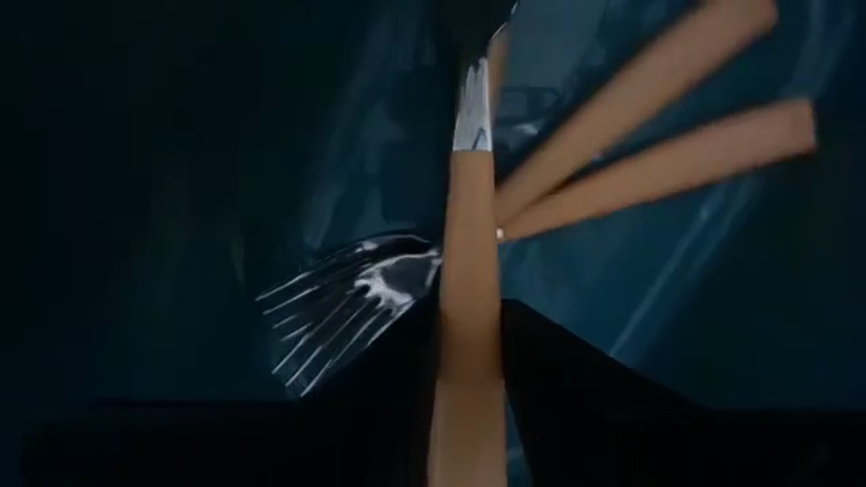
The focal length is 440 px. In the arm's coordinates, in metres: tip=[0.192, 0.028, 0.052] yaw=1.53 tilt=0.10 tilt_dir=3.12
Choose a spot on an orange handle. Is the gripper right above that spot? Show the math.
Orange handle: pixel (464, 271)
Going straight down, the gripper lands at: (476, 324)
Error right in the image ~ -0.004 m
Error up in the image ~ 0.015 m
Image right, in the arm's axes = (cos(yaw), sin(yaw)) = (cos(1.53), sin(1.53)) = (0.041, 0.999)
Image up, in the arm's axes = (-sin(yaw), cos(yaw)) = (-0.999, 0.041)
Move = error right * image right + error up * image up = -0.004 * (0.041, 0.999) + 0.015 * (-0.999, 0.041) = (-0.015, -0.003) m
Target = tip + move = (0.192, 0.028) + (-0.015, -0.003) = (0.177, 0.025) m
Distance to move = sqrt((-0.015)**2 + (-0.003)**2) = 0.015 m
Lined up (within 0.02 m)? 0.015 < 0.02, so yes
